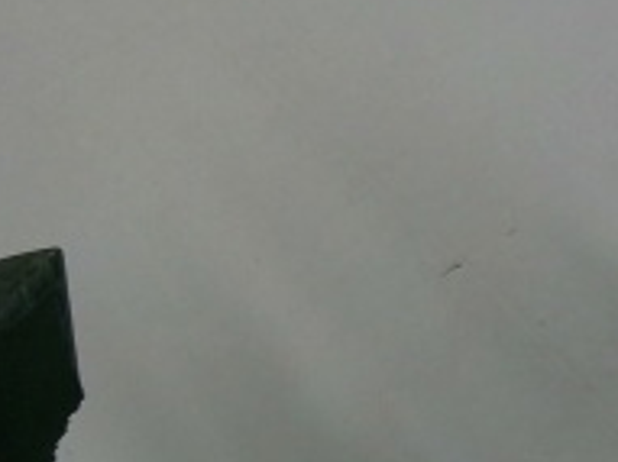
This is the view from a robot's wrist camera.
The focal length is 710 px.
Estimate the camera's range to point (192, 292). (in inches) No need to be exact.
7in

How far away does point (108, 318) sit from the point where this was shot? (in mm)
179mm

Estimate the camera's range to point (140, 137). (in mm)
205mm

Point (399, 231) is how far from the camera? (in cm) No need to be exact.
18cm

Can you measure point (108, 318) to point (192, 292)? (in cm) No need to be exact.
2cm

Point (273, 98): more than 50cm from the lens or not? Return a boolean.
False

